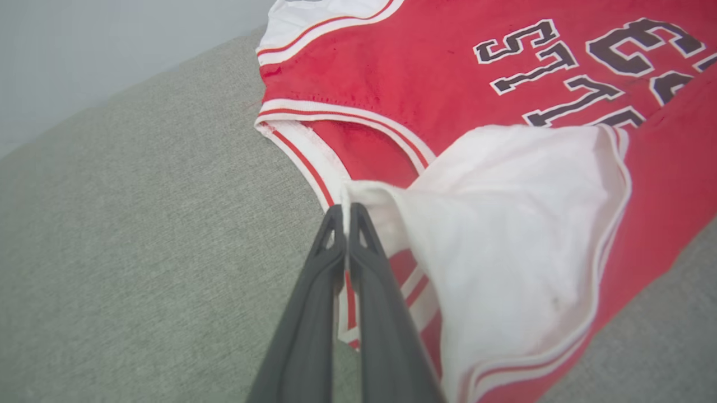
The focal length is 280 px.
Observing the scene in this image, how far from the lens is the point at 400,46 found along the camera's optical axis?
0.683 ft

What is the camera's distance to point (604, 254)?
118mm

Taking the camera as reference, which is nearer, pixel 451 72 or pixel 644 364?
pixel 644 364

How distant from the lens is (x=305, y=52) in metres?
0.211

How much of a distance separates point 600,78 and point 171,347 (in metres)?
0.293

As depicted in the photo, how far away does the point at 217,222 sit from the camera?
0.159 meters

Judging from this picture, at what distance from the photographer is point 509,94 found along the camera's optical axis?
0.172 m

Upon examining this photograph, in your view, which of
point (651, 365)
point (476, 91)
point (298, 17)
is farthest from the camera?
point (298, 17)

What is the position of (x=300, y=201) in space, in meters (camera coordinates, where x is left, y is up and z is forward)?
(0.033, -0.005, 0.158)

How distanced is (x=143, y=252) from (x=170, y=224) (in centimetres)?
2.1

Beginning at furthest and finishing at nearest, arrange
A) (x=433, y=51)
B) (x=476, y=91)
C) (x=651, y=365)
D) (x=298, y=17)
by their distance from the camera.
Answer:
1. (x=298, y=17)
2. (x=433, y=51)
3. (x=476, y=91)
4. (x=651, y=365)

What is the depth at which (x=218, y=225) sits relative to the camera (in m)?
0.158

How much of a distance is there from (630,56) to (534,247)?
17.1 centimetres

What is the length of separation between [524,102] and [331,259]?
16.2 cm

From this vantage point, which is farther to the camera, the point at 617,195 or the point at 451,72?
the point at 451,72

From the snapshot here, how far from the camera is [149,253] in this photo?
0.156m

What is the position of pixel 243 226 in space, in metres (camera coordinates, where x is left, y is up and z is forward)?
(0.065, -0.019, 0.155)

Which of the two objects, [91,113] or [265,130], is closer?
[265,130]

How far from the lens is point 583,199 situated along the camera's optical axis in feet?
0.402

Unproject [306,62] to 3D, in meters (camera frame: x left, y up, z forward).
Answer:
(0.039, 0.099, 0.207)

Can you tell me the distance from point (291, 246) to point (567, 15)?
266 millimetres

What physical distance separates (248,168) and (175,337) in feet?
0.328

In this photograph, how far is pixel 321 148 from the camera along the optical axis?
171 mm
